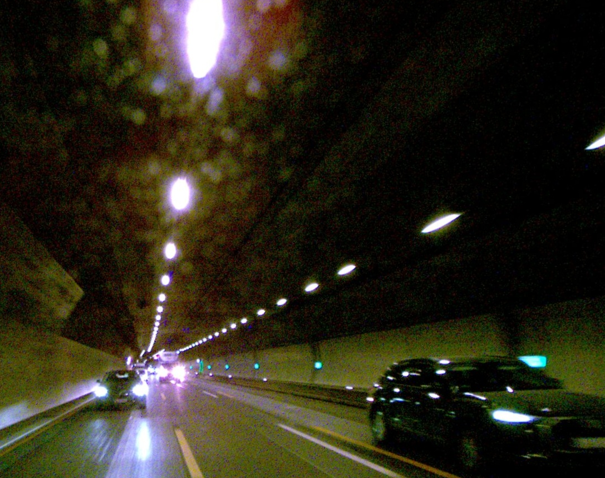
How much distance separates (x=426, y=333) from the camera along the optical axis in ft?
76.5

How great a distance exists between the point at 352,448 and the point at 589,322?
915cm

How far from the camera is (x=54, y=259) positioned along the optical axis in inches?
539

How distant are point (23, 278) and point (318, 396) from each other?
12.9 m

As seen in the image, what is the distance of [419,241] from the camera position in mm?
16444

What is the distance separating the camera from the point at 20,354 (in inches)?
539

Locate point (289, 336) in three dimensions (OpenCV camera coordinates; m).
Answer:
(-1.08, 7.70, 41.95)

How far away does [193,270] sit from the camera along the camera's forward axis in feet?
62.2

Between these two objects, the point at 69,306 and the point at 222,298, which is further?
the point at 222,298

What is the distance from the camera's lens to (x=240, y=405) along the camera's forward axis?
18.9 metres

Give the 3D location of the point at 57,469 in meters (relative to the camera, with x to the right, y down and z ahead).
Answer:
(-3.91, 3.62, 7.07)

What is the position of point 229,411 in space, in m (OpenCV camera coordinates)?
(-2.34, 5.66, 16.55)

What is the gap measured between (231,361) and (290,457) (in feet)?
214

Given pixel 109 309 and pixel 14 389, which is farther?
pixel 109 309

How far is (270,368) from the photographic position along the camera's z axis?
49.4m

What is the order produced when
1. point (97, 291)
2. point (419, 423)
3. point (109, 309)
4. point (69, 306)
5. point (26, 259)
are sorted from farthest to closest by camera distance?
1. point (109, 309)
2. point (97, 291)
3. point (69, 306)
4. point (26, 259)
5. point (419, 423)

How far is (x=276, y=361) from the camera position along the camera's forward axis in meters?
47.1

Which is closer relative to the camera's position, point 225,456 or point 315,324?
point 225,456

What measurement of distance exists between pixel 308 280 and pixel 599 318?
33.0ft

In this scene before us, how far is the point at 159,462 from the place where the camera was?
7895 millimetres

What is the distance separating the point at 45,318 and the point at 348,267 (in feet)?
35.7

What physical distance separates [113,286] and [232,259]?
18.8ft

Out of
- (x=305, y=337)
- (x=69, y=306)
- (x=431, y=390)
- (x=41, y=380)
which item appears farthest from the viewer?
(x=305, y=337)
